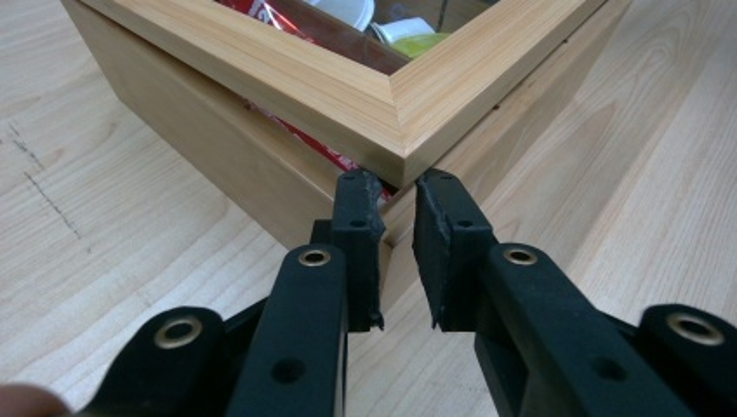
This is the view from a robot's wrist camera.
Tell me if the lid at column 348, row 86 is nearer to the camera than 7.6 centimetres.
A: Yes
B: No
B
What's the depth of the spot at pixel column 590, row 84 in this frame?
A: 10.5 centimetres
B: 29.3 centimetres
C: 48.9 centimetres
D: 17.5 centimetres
B
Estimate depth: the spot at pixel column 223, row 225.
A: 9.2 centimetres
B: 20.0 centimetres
B
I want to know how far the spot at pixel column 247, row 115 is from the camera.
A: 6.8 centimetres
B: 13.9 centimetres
B
